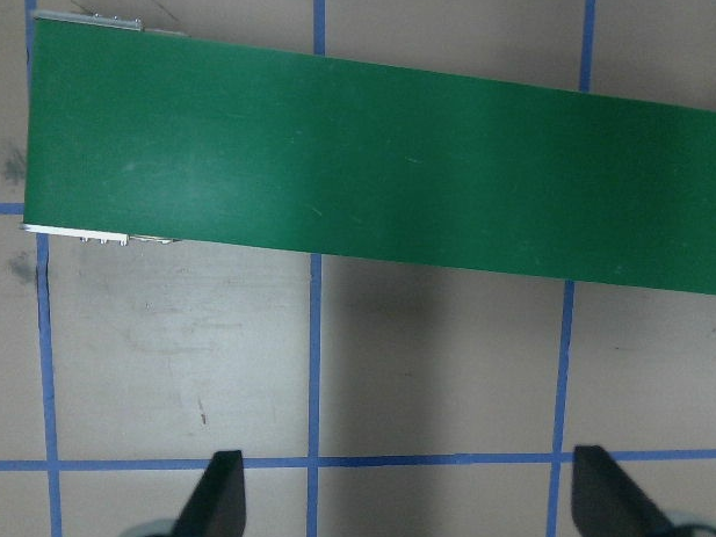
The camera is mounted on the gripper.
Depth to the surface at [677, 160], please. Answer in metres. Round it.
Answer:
It's about 0.44 metres away.
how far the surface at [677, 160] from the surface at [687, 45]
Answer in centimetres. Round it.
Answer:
Just about 14 centimetres.
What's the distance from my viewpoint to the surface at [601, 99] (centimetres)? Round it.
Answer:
The surface at [601, 99] sits about 43 centimetres away.
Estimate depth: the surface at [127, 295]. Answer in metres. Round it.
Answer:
About 0.49 metres from the camera.
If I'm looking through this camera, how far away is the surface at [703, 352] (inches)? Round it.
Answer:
I'd say 21 inches.
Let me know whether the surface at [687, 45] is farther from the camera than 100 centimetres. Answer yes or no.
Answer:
No.
